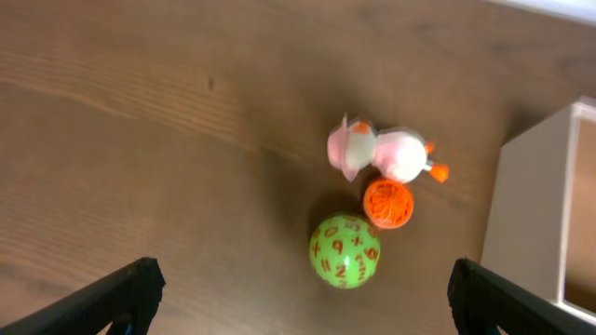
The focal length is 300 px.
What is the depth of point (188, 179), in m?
0.336
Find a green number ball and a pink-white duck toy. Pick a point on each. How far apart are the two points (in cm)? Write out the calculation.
Green number ball: pixel (345, 251), depth ≈ 25.4 cm
Pink-white duck toy: pixel (394, 149), depth ≈ 31.0 cm
Gap across the image ≈ 10.7 cm
Depth gap = 31.0 − 25.4 = 5.6 cm
Total distance = √(gap across the image² + depth gap²) = √(10.7² + 5.6²) = 12.1 cm
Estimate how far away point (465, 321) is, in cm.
8.8
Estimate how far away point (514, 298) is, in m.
0.069
